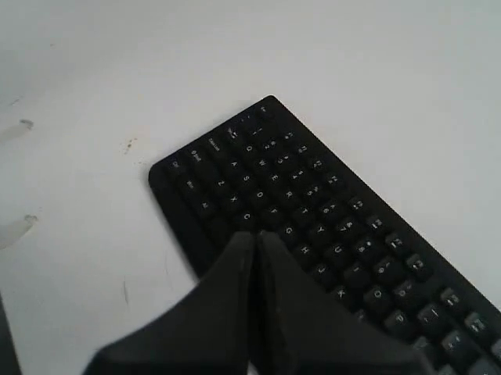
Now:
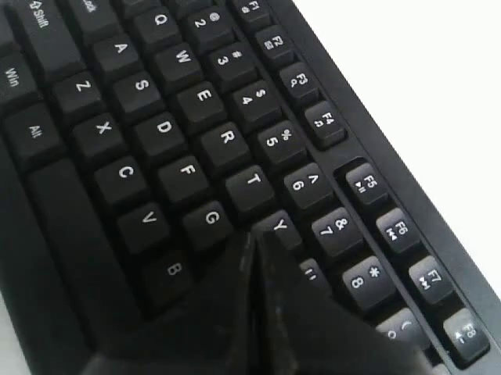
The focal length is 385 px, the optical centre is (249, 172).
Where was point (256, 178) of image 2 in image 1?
[305, 210]
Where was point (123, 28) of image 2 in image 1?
[233, 155]
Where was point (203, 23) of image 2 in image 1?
[268, 146]
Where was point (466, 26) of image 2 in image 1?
[403, 123]
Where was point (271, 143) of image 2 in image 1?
[309, 194]
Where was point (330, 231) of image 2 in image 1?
[344, 228]
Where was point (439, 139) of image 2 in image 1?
[397, 181]
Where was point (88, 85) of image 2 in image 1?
[223, 182]
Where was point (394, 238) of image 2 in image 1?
[375, 227]
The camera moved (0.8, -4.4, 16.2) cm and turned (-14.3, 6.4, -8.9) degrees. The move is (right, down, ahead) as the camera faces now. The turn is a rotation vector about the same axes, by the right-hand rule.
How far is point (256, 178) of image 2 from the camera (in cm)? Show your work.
In image 1: (305, 210)
Lens distortion: small
Corrected for the turn = (305, 210) rotated by (14.3, -6.4, 8.9) degrees = (263, 119)
Disparity in y = 119 - 178 = -59 px
Pixels from centre = 119 - 172 = -53 px
Depth = (focal length · move down - pixels from centre · move ahead) / disparity = (385 · (-4.4) - (-53) · 16.2) / (-59) = (-1694 - (-858.6)) / (-59) = -835.4 / (-59) = 14.2 cm
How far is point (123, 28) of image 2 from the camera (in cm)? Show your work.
In image 1: (233, 155)
Lens distortion: small
Corrected for the turn = (233, 155) rotated by (14.3, -6.4, 8.9) degrees = (199, 49)
Disparity in x = 199 - 123 = 76 px
Pixels from centre = 199 - 249 = -50 px
Depth = (focal length · move right - pixels from centre · move ahead) / disparity = (385 · 0.8 - (-50) · 16.2) / 76 = (308 - (-810)) / 76 = 1118 / 76 = 14.7 cm
